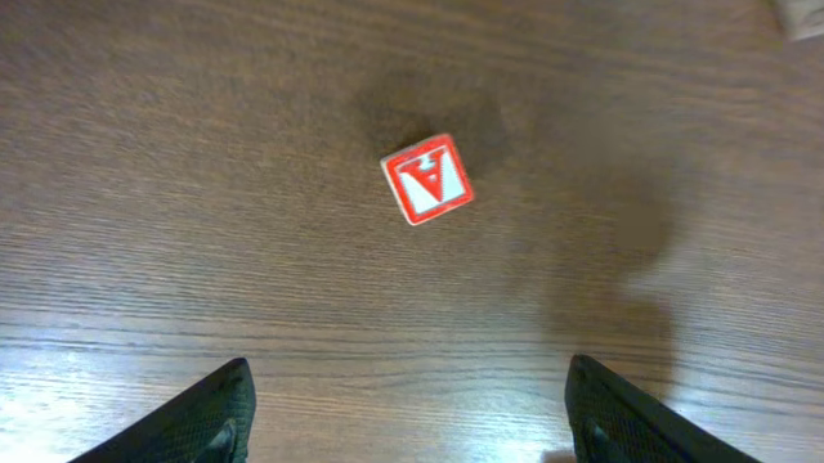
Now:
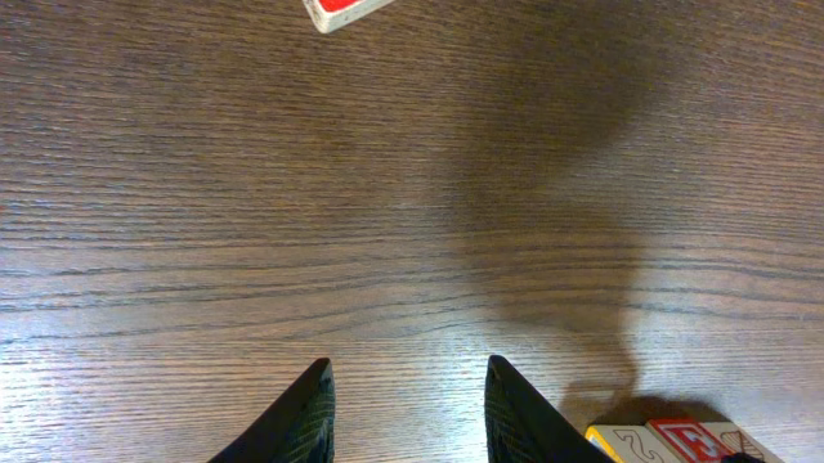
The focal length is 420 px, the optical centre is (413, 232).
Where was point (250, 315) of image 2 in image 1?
[344, 371]
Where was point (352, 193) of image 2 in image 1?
[413, 300]
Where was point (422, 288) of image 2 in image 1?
[453, 362]
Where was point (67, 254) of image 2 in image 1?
[250, 326]
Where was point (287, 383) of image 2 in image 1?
[361, 418]
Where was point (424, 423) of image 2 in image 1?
[448, 458]
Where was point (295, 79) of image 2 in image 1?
[387, 236]
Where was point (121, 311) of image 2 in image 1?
[272, 362]
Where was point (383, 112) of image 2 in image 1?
[435, 255]
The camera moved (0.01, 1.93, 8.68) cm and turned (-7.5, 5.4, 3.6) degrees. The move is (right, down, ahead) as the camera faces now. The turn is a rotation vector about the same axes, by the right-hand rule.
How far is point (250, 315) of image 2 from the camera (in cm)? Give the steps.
In image 1: (344, 371)
Lens distortion: small
Without the rotation = (344, 371) rotated by (7.5, -5.4, -3.6) degrees = (313, 319)
Parallax in x = 313 - 250 = 63 px
Pixels from centre = 313 - 413 = -100 px
Depth = (focal length * move right - pixels from centre * move ahead) / parallax = (420 * 0.01 - (-100) * 8.68) / 63 = (4.2 - (-868)) / 63 = 872.2 / 63 = 13.8 cm
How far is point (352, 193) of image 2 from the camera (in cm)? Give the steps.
In image 1: (413, 300)
Lens distortion: small
Without the rotation = (413, 300) rotated by (7.5, -5.4, -3.6) degrees = (376, 246)
Parallax in y = 246 - 193 = 53 px
Pixels from centre = 246 - 232 = 14 px
Depth = (focal length * move down - pixels from centre * move ahead) / parallax = (420 * 1.93 - 14 * 8.68) / 53 = (810.6 - 121.52) / 53 = 689.08 / 53 = 13.0 cm
